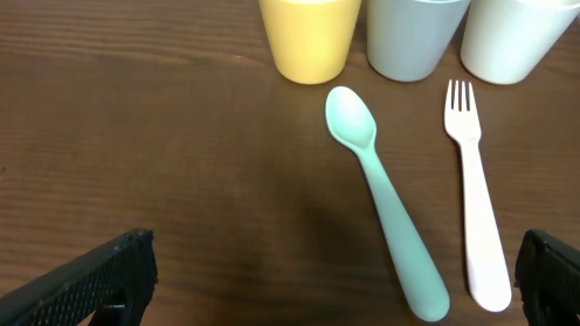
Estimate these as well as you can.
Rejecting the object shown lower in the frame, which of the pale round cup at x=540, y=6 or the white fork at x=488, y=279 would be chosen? the pale round cup
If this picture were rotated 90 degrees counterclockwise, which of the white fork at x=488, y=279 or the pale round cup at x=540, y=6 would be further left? the pale round cup
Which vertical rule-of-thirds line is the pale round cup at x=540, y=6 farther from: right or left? left
